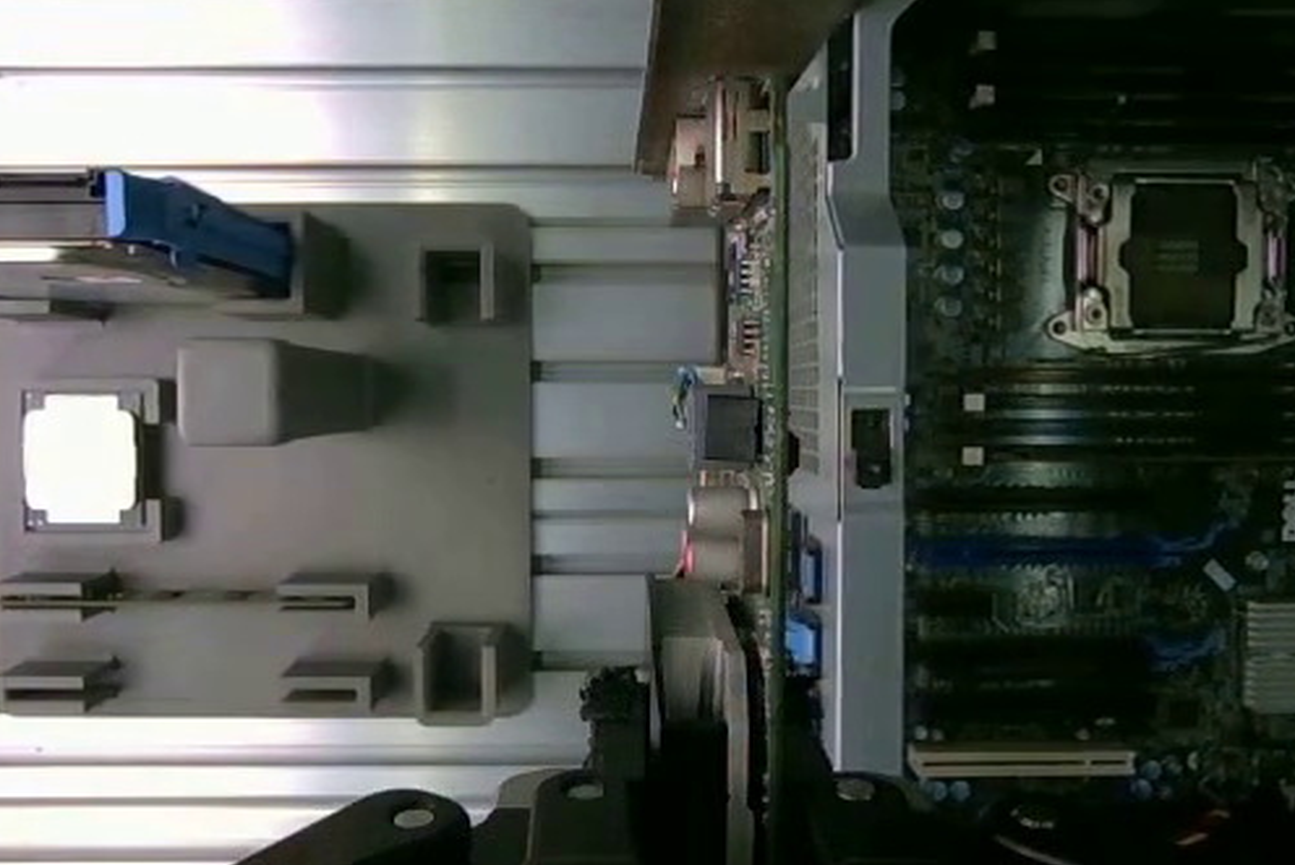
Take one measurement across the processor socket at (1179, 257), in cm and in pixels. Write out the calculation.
True size ≈ 8.6 cm
Opposite edges: (1071, 257), (1288, 257)
Size in pixels = 1288 - 1071 = 217 px
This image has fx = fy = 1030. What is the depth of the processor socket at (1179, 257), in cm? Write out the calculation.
Depth = focal length * true size / size in pixels = 1030 * 8.6 / 217 = 40.8 cm
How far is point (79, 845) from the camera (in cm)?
42.4
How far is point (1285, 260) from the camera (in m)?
0.400
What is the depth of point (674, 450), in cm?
41.7
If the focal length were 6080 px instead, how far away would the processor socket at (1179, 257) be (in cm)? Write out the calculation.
Depth = focal length * true size / size in pixels = 6080 * 8.6 / 217 = 241.0 cm
